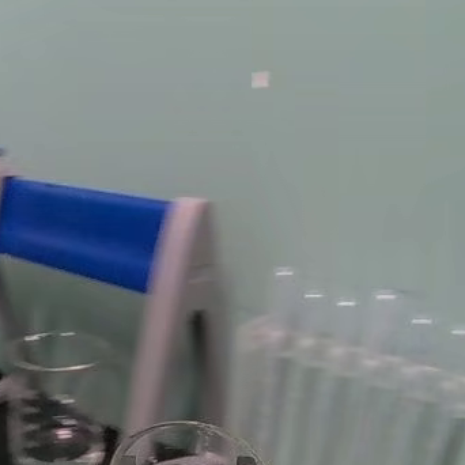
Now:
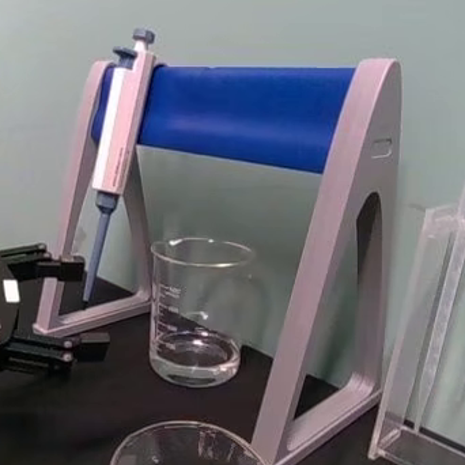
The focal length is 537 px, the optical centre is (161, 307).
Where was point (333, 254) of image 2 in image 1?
[163, 370]
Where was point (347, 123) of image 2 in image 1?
[168, 253]
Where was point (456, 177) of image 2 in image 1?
[274, 286]
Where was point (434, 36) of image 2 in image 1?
[246, 166]
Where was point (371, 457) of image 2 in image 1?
out of view
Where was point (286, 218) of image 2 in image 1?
[139, 312]
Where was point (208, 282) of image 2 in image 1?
[63, 384]
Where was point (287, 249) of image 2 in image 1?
hidden
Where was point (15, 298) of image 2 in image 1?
out of view
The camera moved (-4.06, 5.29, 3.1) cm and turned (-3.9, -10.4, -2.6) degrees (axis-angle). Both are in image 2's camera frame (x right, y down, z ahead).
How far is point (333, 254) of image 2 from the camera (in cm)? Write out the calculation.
Match in image 1: (163, 370)
Lens distortion: small
Corrected for the turn = (163, 370) rotated by (3.9, 10.4, 2.6) degrees = (259, 336)
Parallax in y = 336 - 254 = 82 px
Pixels from centre = 336 - 307 = 29 px
Depth = (focal length * move down - pixels from centre * move ahead) / parallax = (537 * 5.29 - 29 * 3.1) / 82 = (2840.73 - 89.9) / 82 = 2750.83 / 82 = 33.5 cm
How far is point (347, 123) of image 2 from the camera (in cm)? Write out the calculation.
Match in image 1: (168, 253)
Lens distortion: small
Corrected for the turn = (168, 253) rotated by (3.9, 10.4, 2.6) degrees = (271, 217)
Parallax in y = 217 - 123 = 94 px
Pixels from centre = 217 - 307 = -90 px
Depth = (focal length * move down - pixels from centre * move ahead) / parallax = (537 * 5.29 - (-90) * 3.1) / 94 = (2840.73 - (-279)) / 94 = 3119.73 / 94 = 33.2 cm
